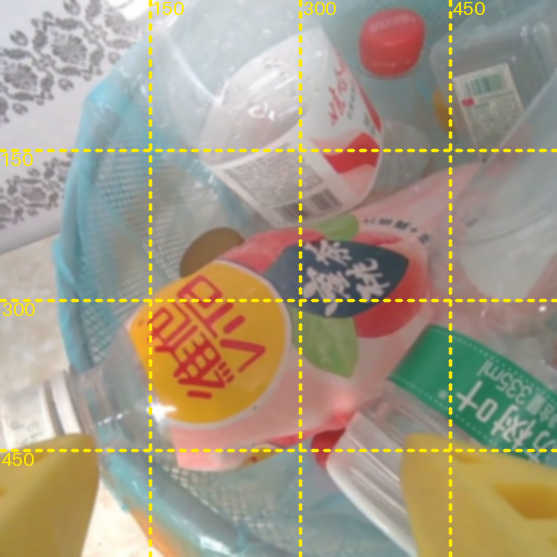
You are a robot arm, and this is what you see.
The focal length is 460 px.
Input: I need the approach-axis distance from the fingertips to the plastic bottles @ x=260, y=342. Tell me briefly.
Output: 3.0 centimeters from the fingertips.
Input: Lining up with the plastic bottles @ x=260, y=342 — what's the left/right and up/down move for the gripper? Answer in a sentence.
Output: The move is 0.3 centimeters to the right and 0.8 centimeters up.
